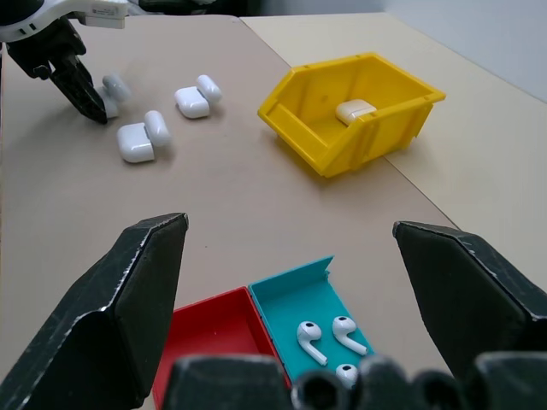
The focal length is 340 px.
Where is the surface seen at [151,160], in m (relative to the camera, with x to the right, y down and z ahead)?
(-0.122, -0.046, 0.348)

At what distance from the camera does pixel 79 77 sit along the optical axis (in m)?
0.340

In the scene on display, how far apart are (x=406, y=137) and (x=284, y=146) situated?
0.476 ft

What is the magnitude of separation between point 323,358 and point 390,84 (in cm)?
33.0

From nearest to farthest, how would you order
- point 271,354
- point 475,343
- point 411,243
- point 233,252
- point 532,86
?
1. point 475,343
2. point 411,243
3. point 271,354
4. point 233,252
5. point 532,86

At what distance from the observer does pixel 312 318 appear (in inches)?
9.59

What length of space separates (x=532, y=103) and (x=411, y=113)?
339 millimetres

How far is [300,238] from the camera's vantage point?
0.296 metres

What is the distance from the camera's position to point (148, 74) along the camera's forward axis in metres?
0.464

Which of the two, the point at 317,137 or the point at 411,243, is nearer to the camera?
the point at 411,243

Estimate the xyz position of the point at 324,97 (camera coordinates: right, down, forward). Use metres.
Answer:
(0.068, -0.134, 0.421)

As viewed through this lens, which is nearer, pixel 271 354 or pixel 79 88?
pixel 271 354

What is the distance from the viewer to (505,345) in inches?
2.35

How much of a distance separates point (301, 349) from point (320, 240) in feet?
0.325

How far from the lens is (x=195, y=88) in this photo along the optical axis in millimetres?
421

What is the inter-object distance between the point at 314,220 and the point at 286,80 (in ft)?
0.544

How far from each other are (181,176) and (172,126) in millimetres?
86

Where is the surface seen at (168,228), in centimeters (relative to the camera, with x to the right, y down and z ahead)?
(-2.5, 0.6, 8.4)

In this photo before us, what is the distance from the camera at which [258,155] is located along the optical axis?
373mm

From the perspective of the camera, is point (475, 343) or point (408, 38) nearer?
point (475, 343)

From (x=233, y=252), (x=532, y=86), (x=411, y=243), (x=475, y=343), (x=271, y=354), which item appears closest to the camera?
(x=475, y=343)

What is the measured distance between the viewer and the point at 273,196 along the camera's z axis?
0.330m

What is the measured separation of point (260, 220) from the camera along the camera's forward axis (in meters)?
0.307
